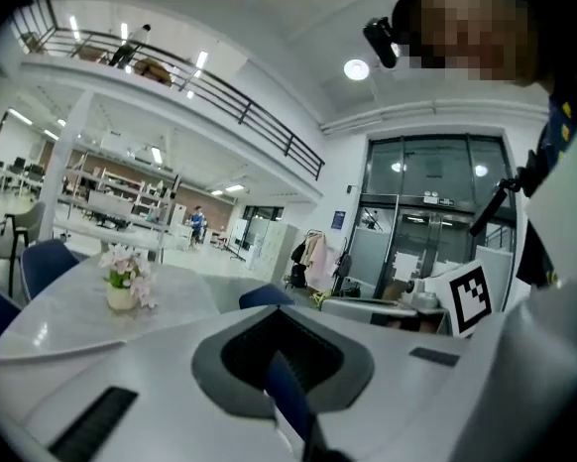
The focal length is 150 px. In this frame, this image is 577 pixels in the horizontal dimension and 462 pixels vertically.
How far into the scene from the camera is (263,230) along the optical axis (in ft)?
16.25

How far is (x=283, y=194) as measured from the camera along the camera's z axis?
477.7cm

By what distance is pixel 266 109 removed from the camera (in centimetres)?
288.5

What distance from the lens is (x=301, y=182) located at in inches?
145.27

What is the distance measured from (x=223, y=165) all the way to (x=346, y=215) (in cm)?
333.2

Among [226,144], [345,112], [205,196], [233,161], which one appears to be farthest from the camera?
[205,196]

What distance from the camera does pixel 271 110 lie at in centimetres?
298.7

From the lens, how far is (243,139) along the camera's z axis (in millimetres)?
2396

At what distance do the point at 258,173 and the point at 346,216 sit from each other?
2.39m

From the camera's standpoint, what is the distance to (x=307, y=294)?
334.4 centimetres

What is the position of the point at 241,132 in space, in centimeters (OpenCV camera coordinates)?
(-81.1, -177.0, 232.2)

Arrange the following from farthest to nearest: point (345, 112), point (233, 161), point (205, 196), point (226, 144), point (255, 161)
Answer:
1. point (205, 196)
2. point (345, 112)
3. point (233, 161)
4. point (255, 161)
5. point (226, 144)

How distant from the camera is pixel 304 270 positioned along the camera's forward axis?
3.50m

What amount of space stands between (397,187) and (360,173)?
3.072ft

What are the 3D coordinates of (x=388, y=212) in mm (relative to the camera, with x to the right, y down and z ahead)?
(2290, -427, 3133)

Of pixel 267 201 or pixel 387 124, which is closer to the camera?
pixel 387 124

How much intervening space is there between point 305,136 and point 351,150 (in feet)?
4.33

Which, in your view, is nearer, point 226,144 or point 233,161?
point 226,144

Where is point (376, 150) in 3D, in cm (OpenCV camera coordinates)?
(244.8, -223.2, 360.2)

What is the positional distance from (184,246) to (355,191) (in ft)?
17.88

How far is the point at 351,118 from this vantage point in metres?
3.45

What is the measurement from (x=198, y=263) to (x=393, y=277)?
4726 millimetres

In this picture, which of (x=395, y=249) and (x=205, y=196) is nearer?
(x=395, y=249)
